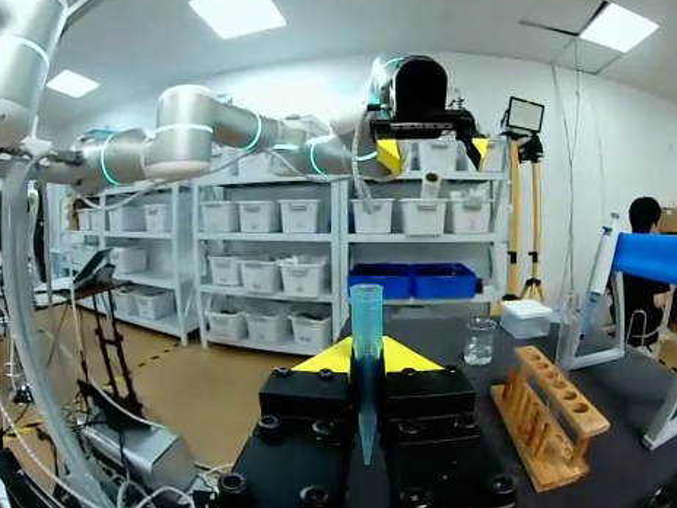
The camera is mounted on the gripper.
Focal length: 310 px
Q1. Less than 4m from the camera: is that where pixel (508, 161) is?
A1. Yep

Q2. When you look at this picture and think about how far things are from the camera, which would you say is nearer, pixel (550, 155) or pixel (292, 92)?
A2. pixel (550, 155)

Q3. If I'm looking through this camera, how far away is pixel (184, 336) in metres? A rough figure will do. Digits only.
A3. 2.4

